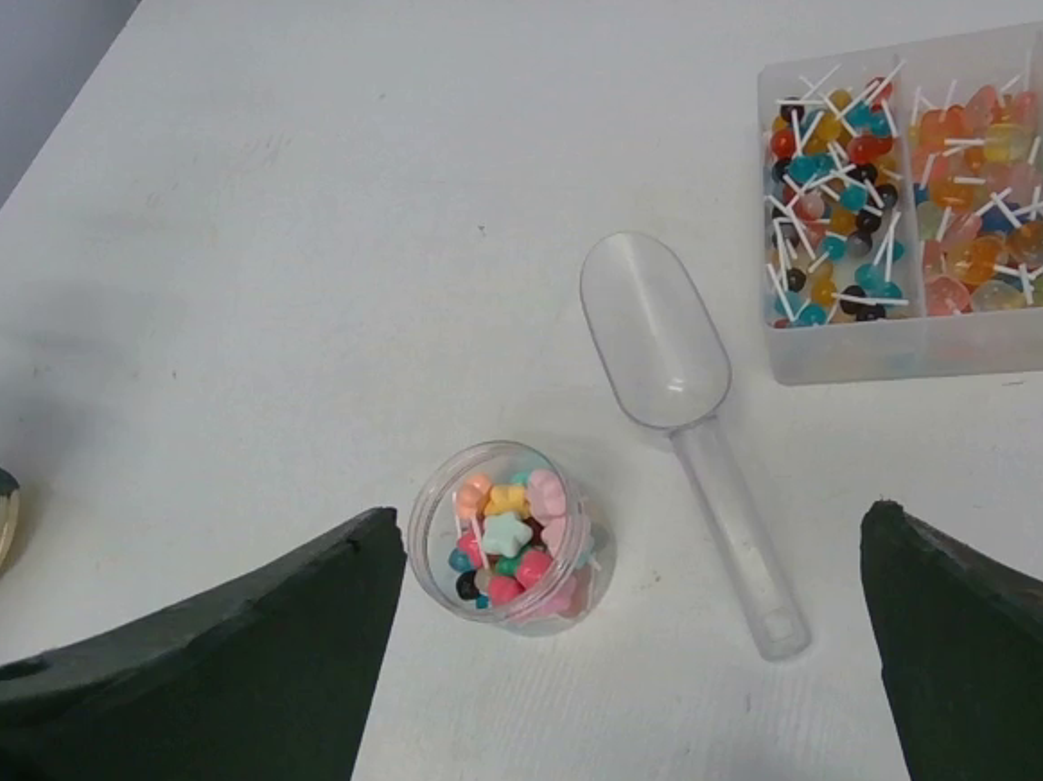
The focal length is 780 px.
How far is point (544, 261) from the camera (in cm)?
48.4
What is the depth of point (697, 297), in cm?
43.9
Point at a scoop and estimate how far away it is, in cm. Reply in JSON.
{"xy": [659, 345], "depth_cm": 43.5}
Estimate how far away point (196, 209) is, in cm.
59.7
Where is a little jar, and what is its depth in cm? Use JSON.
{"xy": [453, 528], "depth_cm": 38.6}
